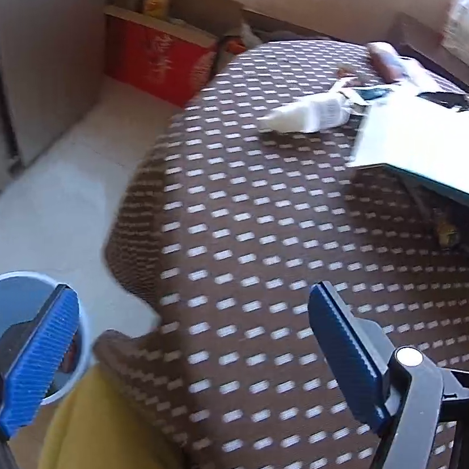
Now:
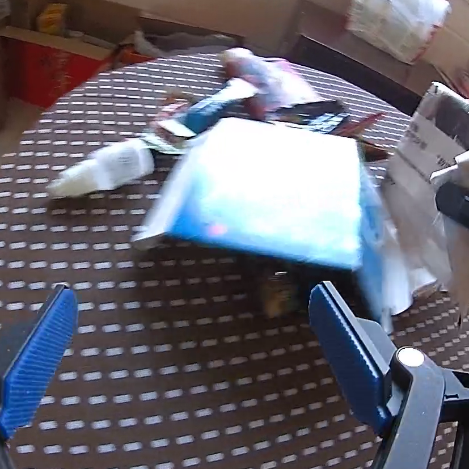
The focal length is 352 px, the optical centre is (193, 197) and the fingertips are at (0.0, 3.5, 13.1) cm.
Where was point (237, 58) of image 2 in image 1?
[380, 50]
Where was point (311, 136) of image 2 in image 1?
[458, 118]
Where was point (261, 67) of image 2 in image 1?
[400, 61]
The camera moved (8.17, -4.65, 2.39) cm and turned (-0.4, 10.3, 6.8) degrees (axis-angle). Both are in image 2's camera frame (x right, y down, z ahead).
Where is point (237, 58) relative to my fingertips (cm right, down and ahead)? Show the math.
In image 1: (380, 50)
Lens distortion: too large to triangulate
Estimated depth ≈ 32.8 cm
Right of the camera ≈ 4.3 cm
Down from the camera ≈ -13.8 cm
From the fingertips = (right, down, depth) − fingertips = (4.3, -13.8, 32.8) − (0.0, 3.5, 13.1) = (4.3, -17.3, 19.7) cm
If I closed now, would that point be between the fingertips? no
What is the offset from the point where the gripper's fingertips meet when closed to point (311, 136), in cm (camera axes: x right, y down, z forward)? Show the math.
In image 1: (458, 118)
Lens distortion: too large to triangulate
Estimated depth ≈ 21.8 cm
Right of the camera ≈ 7.6 cm
Down from the camera ≈ -3.9 cm
From the fingertips = (right, down, depth) − fingertips = (7.6, -3.9, 21.8) − (0.0, 3.5, 13.1) = (7.6, -7.4, 8.7) cm
If I closed now, would that point be between the fingertips? no
